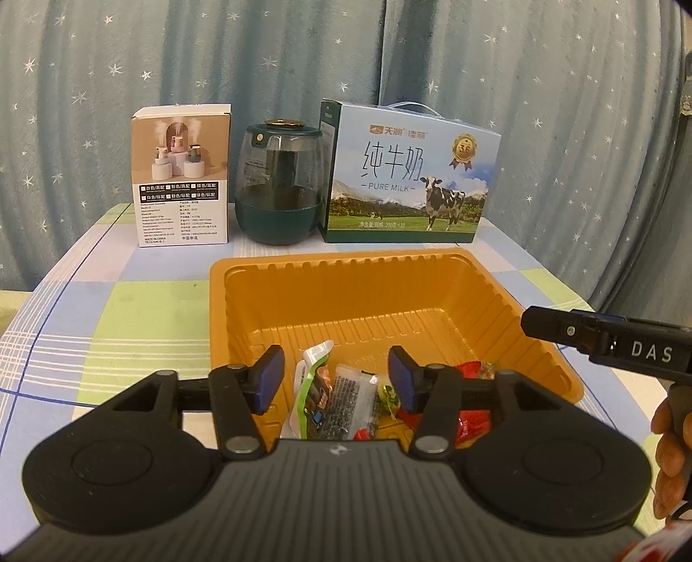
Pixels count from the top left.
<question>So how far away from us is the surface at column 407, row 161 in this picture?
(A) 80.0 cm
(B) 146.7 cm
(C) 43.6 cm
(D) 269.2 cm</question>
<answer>C</answer>
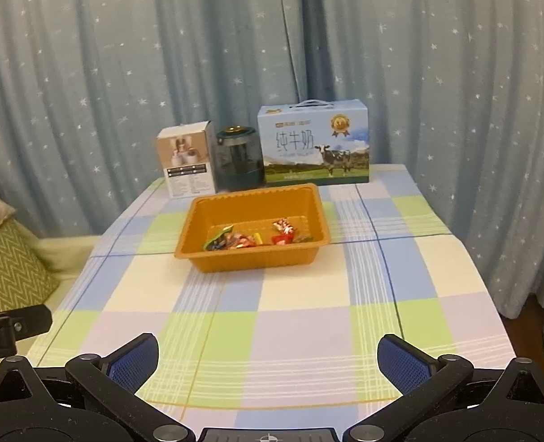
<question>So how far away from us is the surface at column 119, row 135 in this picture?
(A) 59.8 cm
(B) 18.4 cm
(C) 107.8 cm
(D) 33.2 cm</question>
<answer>C</answer>
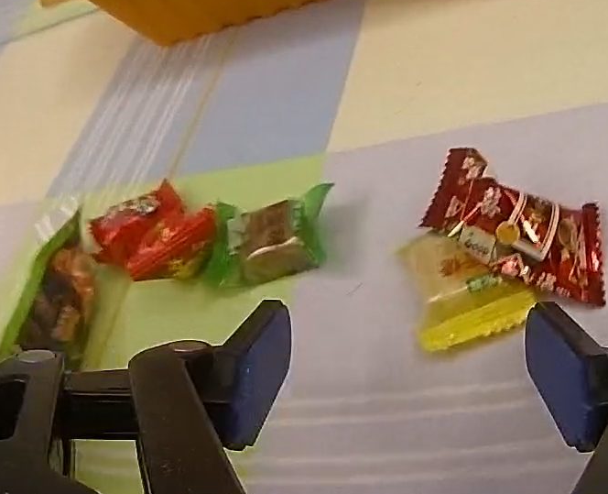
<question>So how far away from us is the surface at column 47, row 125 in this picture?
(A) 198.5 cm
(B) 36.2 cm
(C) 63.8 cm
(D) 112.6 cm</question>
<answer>B</answer>
